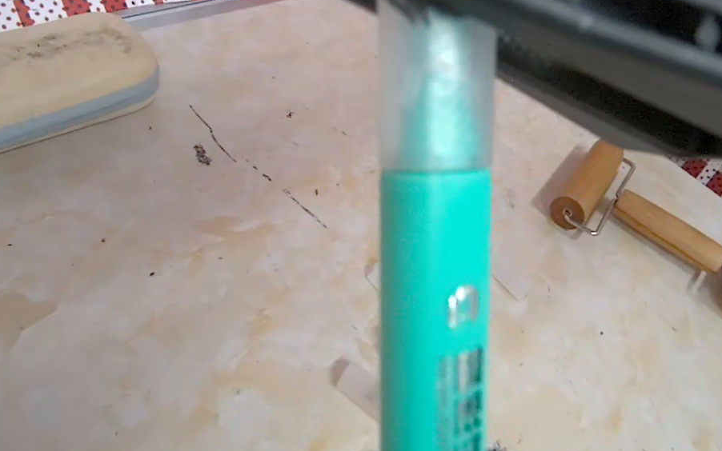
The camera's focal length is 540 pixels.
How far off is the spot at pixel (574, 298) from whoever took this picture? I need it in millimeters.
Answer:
About 374 mm.
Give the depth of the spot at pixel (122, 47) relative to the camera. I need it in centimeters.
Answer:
About 37.6 cm.
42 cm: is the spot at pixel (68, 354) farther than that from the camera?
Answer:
No.
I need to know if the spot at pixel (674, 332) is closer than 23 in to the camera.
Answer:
Yes.
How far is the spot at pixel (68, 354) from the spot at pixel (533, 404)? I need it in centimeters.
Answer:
About 25.1 cm.
